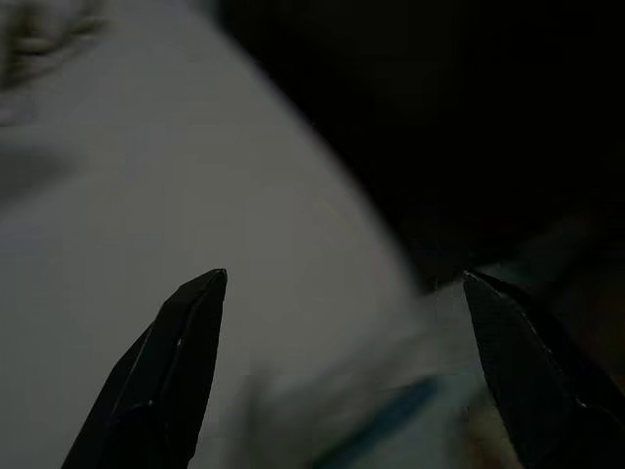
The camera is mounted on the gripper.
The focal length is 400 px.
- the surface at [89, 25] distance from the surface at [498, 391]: 586 millimetres.
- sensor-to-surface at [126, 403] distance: 67 millimetres.
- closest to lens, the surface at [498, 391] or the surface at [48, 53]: The surface at [498, 391].
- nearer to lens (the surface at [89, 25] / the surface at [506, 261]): The surface at [89, 25].
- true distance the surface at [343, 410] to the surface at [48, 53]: 455 millimetres.
